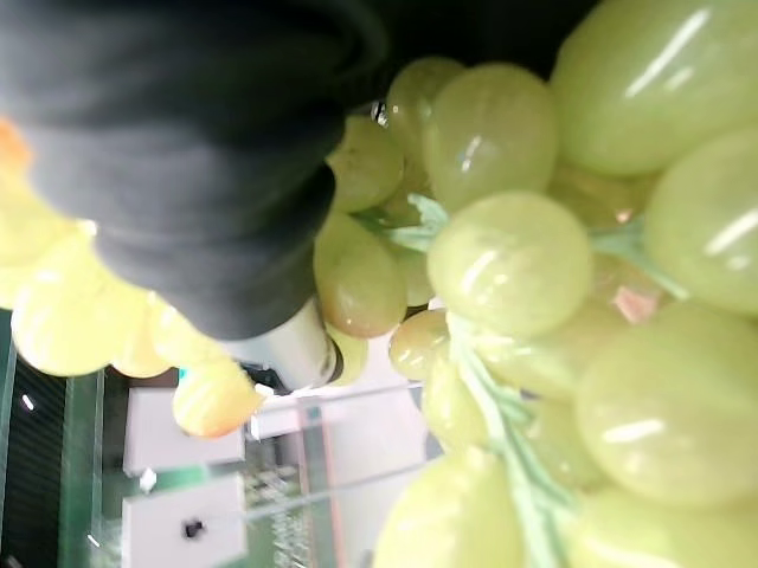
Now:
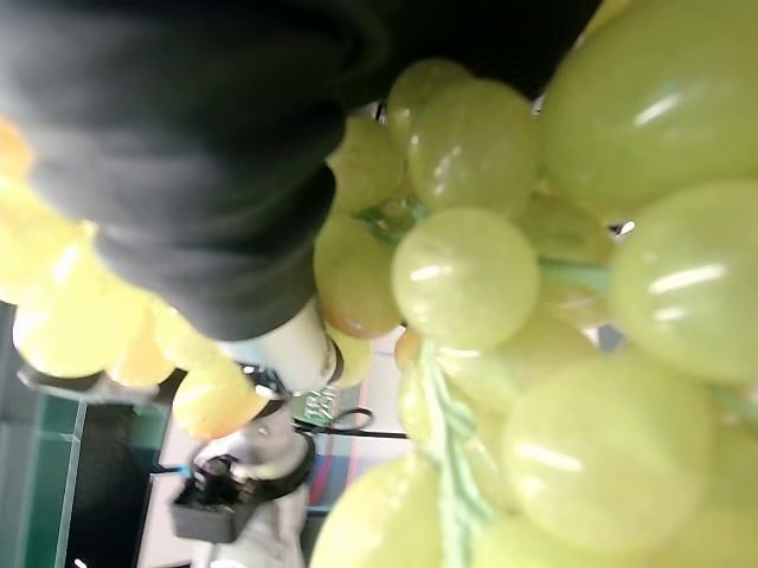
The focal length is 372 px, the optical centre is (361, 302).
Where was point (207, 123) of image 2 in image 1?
on the gripper
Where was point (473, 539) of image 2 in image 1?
moved
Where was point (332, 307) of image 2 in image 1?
moved
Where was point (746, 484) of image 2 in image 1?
out of view
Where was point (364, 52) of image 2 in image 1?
on the gripper
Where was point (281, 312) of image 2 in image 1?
on the gripper
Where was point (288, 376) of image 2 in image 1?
on the gripper
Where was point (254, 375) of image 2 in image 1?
on the gripper
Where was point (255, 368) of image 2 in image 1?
on the gripper
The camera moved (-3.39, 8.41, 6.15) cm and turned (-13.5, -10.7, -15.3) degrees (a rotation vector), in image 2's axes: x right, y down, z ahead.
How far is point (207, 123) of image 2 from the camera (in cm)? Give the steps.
Same point in image 1: it moves with the camera, so can't triangulate
Depth ≈ 4.6 cm
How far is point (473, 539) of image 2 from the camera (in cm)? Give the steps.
Same point in image 1: it moved, so can't triangulate
Depth ≈ 6.5 cm
